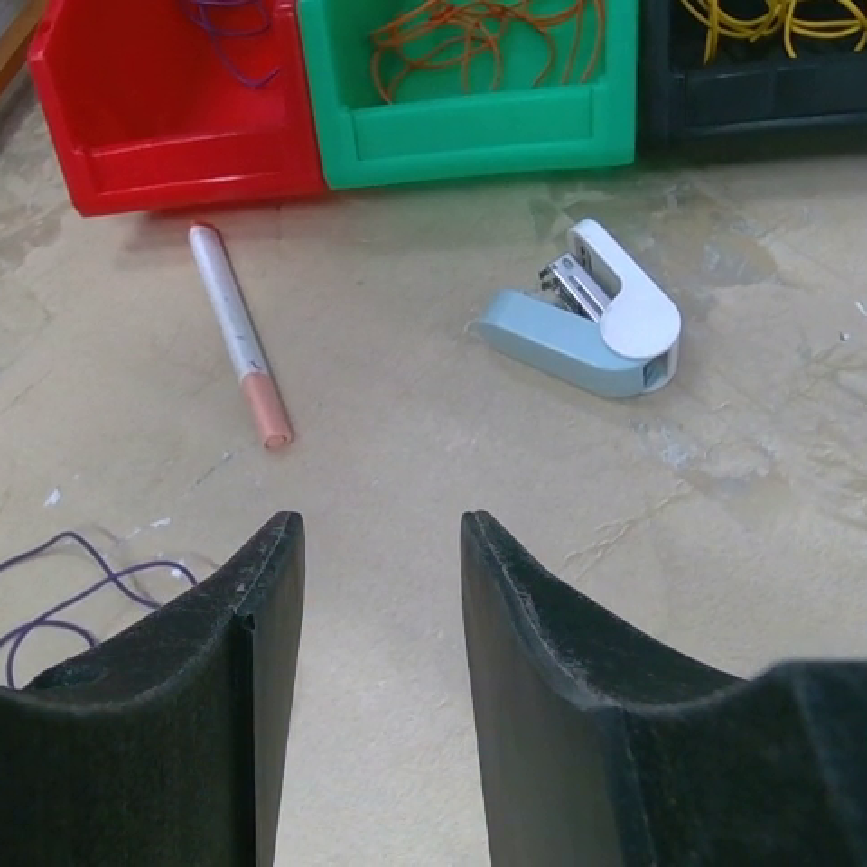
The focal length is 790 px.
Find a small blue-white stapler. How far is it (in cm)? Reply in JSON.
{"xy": [600, 342], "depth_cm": 26.4}
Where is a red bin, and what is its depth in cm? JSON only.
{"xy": [201, 136], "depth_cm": 32.5}
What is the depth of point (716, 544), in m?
0.25
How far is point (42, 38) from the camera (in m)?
0.33
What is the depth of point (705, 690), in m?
0.07
